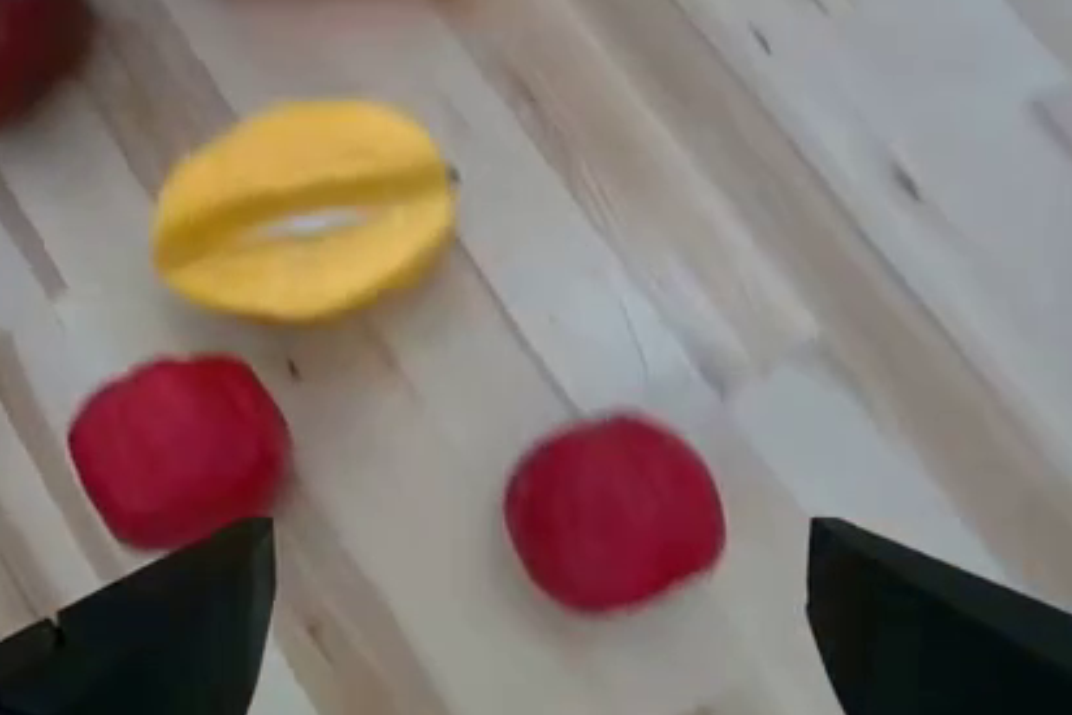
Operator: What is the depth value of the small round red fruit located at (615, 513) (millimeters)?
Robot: 237 millimeters
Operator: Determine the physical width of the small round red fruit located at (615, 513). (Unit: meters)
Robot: 0.059 meters
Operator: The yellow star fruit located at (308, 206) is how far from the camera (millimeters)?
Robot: 269 millimeters
